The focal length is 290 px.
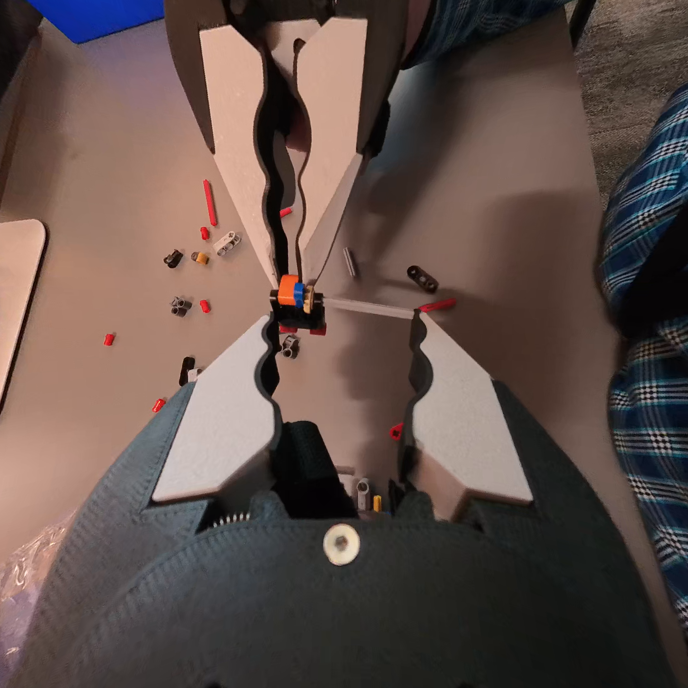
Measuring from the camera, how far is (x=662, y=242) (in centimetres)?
11.4

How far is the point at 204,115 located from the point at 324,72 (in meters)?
0.051

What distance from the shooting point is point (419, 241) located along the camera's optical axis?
199mm

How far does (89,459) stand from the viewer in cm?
23.8

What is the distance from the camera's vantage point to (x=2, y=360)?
0.925ft

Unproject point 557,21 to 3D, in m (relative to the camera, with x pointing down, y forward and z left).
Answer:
(-0.226, 0.202, -0.149)

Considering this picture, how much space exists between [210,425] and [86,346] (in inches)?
10.78

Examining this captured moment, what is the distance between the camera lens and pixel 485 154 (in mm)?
198

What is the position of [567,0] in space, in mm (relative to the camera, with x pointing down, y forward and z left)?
(-235, 198, -153)

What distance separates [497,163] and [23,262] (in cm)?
45.4

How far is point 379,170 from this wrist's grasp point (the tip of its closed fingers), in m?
0.136

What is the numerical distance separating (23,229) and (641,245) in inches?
20.65

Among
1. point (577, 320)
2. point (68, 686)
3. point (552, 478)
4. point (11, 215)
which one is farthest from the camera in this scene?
point (11, 215)

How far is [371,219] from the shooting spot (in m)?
0.212

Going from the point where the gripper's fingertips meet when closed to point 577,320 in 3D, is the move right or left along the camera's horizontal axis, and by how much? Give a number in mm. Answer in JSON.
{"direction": "right", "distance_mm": 134}

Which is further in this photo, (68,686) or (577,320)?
(577,320)

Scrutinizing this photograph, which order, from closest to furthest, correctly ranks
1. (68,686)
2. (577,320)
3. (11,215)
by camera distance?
1. (68,686)
2. (577,320)
3. (11,215)

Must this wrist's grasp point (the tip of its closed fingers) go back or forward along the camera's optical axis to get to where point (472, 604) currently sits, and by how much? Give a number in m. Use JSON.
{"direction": "back", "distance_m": 0.109}

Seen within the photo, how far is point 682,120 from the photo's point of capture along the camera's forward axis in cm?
14.0

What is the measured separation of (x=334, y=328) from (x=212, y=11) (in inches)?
6.07

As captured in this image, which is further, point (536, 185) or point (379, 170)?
point (379, 170)

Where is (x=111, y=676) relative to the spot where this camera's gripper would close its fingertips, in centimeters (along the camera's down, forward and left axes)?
(5.8, -11.5, 3.0)

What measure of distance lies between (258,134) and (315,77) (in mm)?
30

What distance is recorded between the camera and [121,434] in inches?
9.23

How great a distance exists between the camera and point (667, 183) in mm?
133

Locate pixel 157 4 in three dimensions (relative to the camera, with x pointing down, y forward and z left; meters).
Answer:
(-0.366, 0.311, 0.201)

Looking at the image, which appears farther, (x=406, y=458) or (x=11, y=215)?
(x=11, y=215)
